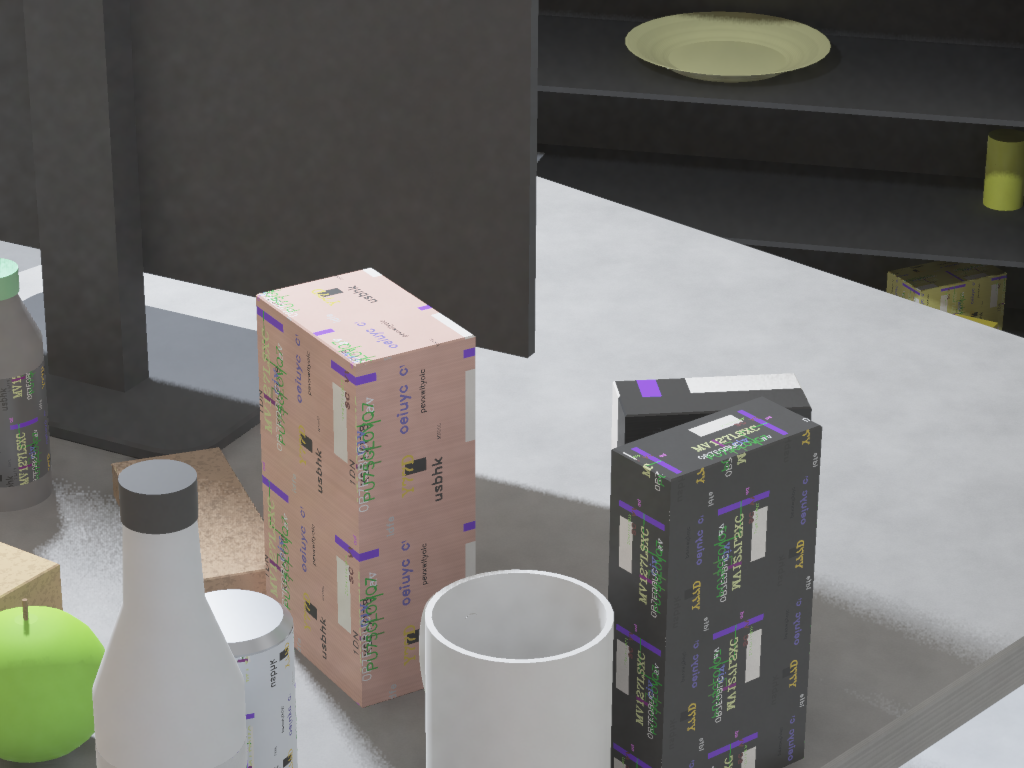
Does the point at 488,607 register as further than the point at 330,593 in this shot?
No

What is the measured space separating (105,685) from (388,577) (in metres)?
0.265

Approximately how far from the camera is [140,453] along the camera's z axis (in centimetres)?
162.1

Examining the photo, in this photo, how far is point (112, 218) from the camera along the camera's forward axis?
163.8 centimetres

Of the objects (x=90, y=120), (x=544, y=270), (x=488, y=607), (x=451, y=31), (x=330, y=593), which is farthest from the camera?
(x=544, y=270)

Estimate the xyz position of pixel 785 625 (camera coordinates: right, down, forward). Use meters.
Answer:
(0.124, 0.110, 1.300)

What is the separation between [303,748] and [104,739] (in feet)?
0.780

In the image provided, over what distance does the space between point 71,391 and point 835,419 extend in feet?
1.476

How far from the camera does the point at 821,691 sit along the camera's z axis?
4.587 feet

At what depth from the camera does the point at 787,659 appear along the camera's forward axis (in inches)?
51.54

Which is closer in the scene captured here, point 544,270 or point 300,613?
point 300,613

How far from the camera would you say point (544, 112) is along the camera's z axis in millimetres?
3393

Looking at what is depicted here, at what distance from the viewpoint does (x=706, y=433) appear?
4.135 ft

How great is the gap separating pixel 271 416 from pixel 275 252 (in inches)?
9.76

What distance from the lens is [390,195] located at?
1572 mm

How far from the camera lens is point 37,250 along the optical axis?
3534 mm

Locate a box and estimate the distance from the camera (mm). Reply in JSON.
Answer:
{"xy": [714, 590], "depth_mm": 1261}

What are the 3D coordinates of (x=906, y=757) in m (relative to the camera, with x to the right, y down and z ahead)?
(0.192, 0.182, 1.390)
